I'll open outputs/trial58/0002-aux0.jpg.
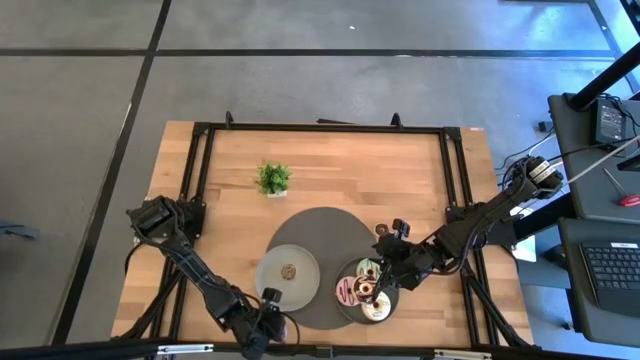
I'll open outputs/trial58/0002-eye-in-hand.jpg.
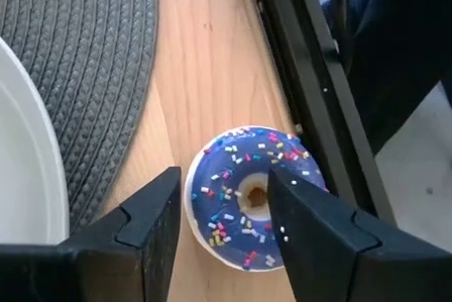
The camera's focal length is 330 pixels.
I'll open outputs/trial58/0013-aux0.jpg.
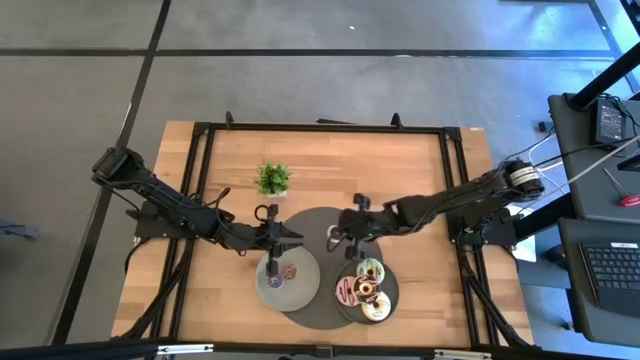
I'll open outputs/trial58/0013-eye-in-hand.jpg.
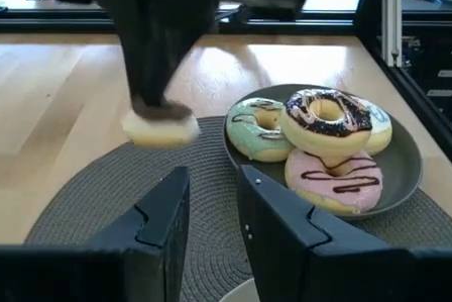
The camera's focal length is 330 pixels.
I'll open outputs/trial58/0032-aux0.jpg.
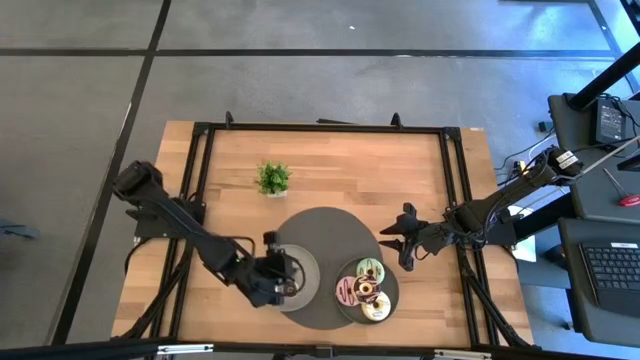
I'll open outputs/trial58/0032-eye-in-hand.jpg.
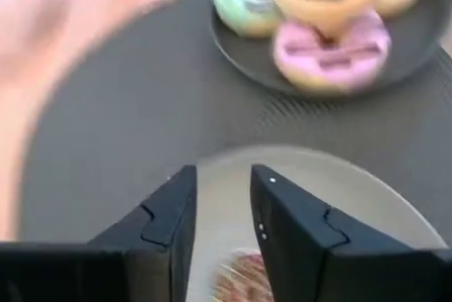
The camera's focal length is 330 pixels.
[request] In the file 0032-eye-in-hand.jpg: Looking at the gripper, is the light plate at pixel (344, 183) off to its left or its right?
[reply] right
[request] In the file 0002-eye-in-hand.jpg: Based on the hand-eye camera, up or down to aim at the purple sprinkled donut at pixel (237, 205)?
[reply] down
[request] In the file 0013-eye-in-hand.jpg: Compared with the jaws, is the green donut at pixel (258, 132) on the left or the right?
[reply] right
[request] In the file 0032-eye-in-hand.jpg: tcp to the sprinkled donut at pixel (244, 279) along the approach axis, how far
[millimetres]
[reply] 58 millimetres
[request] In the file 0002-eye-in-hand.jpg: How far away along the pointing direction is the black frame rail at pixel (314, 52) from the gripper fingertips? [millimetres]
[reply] 47 millimetres
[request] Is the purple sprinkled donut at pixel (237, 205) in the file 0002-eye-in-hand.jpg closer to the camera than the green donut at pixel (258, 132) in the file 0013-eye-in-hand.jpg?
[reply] yes
